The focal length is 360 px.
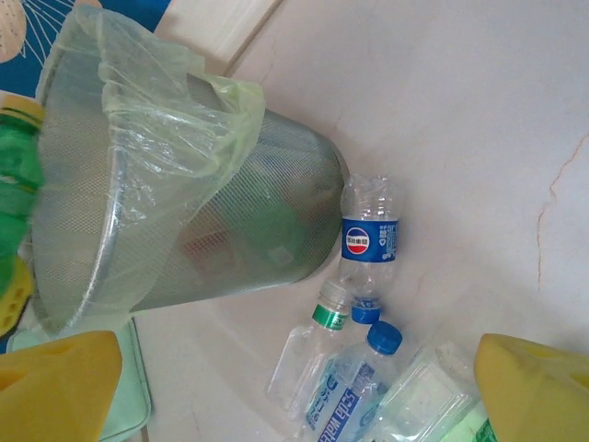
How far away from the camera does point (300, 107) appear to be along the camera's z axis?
1.648 ft

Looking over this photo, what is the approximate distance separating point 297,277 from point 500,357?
355 mm

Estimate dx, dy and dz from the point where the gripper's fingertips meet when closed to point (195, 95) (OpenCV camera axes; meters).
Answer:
(-0.069, -0.121, 0.155)

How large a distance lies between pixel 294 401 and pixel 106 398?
35.3cm

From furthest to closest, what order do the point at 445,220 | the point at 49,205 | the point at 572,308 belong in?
the point at 49,205, the point at 445,220, the point at 572,308

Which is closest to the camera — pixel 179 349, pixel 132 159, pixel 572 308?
pixel 132 159

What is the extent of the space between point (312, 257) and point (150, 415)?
585 millimetres

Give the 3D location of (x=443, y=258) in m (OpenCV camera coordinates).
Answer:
(0.148, 0.037, 0.356)

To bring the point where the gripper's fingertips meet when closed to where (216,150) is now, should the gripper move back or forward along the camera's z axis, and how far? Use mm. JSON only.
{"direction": "forward", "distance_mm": 165}

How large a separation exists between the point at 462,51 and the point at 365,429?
15.23 inches

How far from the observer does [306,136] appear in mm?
408

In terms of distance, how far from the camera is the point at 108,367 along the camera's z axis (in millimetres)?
90

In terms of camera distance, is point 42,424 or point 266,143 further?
point 266,143

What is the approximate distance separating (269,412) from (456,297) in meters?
0.32

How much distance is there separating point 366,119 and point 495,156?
15.2cm

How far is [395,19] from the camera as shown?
410 millimetres

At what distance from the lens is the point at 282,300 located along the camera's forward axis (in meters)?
0.50

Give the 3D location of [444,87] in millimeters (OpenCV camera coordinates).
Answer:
(155, -136, 365)

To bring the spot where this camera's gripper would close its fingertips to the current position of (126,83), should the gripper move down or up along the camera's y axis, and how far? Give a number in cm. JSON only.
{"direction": "up", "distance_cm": 11.9}

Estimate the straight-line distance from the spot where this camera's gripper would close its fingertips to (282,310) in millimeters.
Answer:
418

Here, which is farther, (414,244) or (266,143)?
(414,244)

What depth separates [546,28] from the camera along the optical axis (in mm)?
308

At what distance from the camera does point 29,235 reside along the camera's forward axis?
38.3 centimetres

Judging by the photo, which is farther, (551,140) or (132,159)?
(551,140)

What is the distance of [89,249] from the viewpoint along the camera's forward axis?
0.41 meters

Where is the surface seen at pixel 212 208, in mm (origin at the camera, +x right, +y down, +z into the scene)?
(-61, -9, 275)

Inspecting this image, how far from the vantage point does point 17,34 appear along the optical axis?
48.9cm
